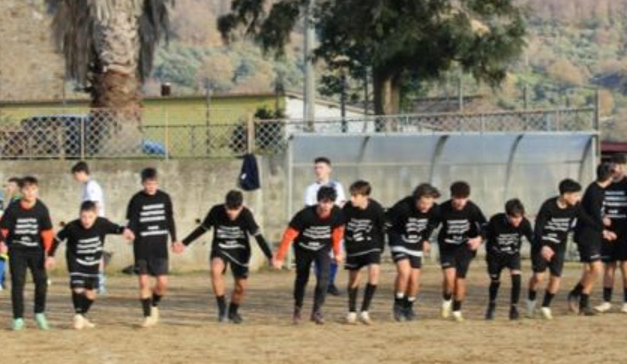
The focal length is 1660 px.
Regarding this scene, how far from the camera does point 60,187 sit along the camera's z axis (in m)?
28.9

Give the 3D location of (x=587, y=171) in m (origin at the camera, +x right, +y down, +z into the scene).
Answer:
(4.97, -0.19, 29.93)

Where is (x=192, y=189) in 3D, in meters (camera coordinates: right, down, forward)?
(-2.14, 0.13, 29.43)

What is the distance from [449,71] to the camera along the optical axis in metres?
37.6

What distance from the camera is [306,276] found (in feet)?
62.5

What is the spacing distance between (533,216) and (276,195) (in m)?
4.65

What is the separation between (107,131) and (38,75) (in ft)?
102

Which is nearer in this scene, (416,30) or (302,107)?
(416,30)

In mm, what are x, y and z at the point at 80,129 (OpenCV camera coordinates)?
(-4114, -927, 29393)

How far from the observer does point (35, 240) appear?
60.3ft

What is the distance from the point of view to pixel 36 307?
18.8 m

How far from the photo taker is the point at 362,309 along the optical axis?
63.6ft

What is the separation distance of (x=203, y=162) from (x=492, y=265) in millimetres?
10893

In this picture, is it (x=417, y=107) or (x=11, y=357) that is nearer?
(x=11, y=357)

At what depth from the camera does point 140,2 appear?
102 feet

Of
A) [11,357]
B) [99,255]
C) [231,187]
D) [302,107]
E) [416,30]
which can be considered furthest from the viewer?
[302,107]

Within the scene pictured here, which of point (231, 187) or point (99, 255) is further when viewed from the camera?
point (231, 187)

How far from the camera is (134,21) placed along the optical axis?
31.3m

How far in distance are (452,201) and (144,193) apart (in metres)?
3.55

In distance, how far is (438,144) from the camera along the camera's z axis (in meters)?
30.2

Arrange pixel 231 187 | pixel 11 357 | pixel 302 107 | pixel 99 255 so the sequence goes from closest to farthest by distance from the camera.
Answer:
pixel 11 357 → pixel 99 255 → pixel 231 187 → pixel 302 107

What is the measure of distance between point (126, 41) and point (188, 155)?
2591mm

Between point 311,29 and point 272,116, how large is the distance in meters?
2.58
